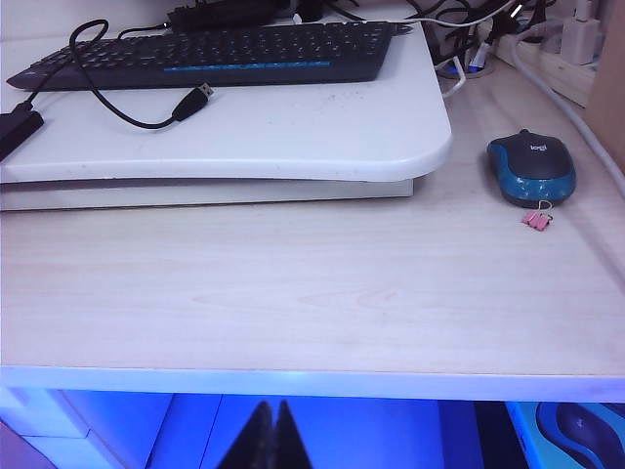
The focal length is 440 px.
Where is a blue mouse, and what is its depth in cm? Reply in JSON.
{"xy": [531, 166], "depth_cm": 34.1}
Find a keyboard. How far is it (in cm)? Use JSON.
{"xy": [225, 53], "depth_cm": 48.4}
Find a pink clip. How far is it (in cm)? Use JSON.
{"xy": [536, 218], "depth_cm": 33.2}
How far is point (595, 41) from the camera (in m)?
0.445
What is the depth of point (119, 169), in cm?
36.2
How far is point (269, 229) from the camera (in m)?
0.362
